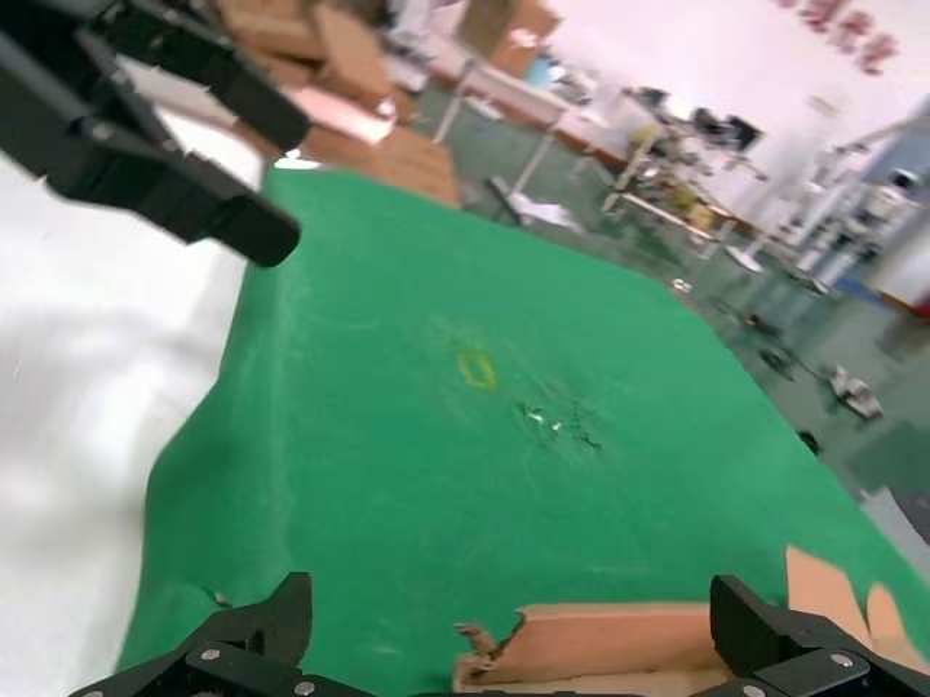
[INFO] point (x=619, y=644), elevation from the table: 33 millimetres
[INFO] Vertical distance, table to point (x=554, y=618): 58 millimetres
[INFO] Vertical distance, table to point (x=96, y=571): 0 millimetres
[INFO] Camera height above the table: 253 millimetres
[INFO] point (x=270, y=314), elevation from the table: 39 millimetres
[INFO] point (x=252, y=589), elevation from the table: 34 millimetres
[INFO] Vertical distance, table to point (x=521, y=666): 21 millimetres
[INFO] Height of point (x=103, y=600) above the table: 0 millimetres
